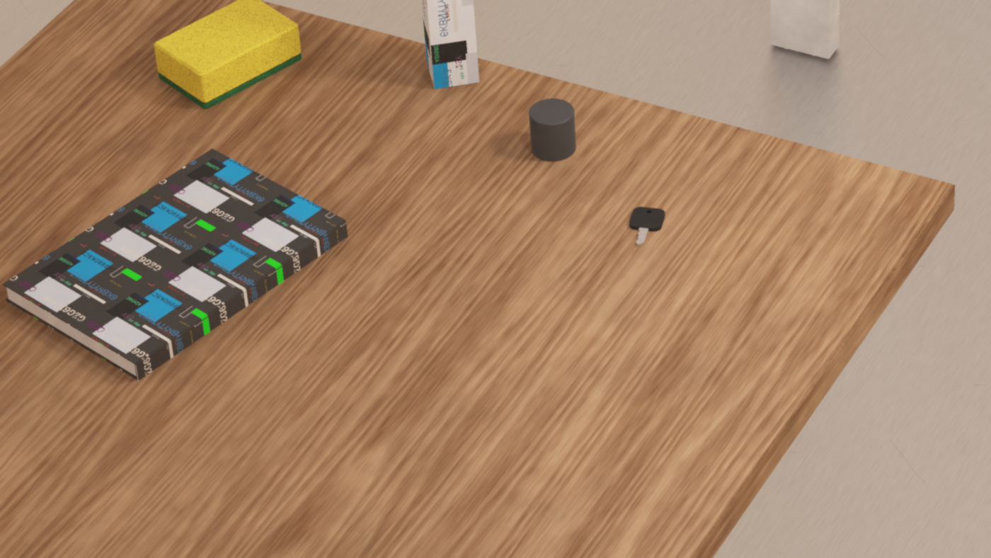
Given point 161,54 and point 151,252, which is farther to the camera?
point 161,54

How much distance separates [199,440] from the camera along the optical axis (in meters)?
2.558

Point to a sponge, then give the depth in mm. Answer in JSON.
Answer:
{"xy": [227, 52], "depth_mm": 2905}

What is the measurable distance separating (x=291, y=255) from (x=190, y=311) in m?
0.104

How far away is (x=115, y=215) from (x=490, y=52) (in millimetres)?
1633

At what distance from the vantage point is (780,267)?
2.684 meters

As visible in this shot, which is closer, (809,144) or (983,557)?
(983,557)

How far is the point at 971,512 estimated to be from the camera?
360.1 centimetres

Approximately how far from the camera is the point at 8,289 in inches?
106.32

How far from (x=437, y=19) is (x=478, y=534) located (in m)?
0.585

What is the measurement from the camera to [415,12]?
174.46 inches

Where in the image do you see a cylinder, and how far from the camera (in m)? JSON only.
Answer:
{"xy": [552, 129], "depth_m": 2.794}

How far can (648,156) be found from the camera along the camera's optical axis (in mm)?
2813

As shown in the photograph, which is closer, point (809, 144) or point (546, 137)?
point (546, 137)

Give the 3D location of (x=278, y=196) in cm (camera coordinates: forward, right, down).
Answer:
(277.0, -18.3, -7.0)

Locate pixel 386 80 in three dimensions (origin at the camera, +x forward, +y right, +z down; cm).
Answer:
(292.5, -9.7, -17.7)

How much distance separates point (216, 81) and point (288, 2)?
1585 millimetres

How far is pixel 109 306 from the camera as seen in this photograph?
2667 mm

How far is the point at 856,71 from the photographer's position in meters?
4.263
